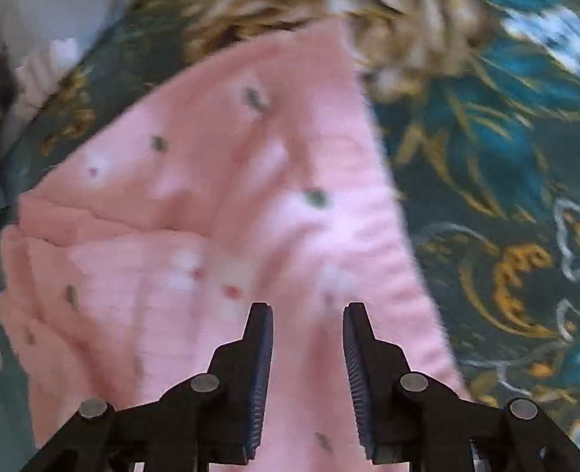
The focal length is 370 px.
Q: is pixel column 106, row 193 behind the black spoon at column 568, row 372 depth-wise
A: I can't answer that: there isn't a black spoon in the photo.
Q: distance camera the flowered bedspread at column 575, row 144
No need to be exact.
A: ~180 mm
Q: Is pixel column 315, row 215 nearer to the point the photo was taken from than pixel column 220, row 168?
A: Yes
